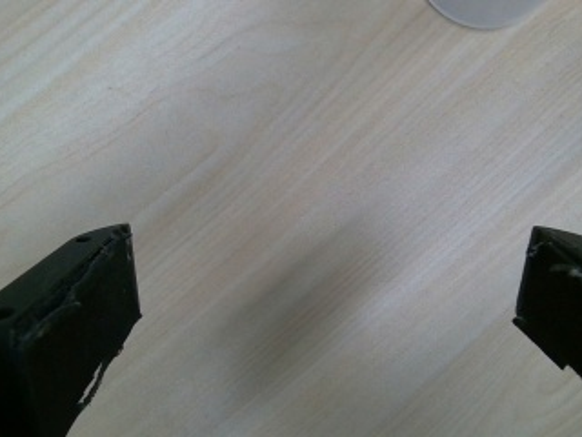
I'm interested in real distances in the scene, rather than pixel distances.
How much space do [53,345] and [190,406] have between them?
0.342 feet

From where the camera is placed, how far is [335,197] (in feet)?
0.509

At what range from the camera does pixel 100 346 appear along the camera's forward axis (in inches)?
3.02

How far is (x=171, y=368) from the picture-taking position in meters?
0.153

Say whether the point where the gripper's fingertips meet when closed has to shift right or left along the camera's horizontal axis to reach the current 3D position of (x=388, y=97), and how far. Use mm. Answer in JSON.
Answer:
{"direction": "right", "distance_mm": 29}

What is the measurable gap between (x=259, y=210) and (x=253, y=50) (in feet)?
0.204

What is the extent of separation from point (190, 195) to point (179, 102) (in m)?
0.036

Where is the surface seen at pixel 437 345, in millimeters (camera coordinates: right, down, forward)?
(59, 51, 158)

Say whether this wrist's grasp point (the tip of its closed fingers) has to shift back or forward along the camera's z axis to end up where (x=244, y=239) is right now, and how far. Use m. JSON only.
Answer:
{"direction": "forward", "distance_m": 0.040}

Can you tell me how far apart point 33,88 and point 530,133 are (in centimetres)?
19.6

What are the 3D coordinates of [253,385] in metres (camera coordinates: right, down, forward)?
(-0.015, 0.065, 0.154)

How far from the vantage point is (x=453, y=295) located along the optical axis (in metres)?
0.158

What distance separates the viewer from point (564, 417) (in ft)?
0.525

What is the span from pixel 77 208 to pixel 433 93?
0.146 meters

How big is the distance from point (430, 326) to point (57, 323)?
0.135m

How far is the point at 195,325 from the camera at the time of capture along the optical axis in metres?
0.153

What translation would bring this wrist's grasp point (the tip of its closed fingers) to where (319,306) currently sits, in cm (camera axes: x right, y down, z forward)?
(0.1, 2.7, 4.2)

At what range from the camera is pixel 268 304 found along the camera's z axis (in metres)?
0.154

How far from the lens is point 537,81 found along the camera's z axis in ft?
0.522

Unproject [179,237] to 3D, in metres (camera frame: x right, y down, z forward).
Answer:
(-0.043, 0.007, 0.152)

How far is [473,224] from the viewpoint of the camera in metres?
0.158

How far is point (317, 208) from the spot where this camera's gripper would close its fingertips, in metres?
0.043
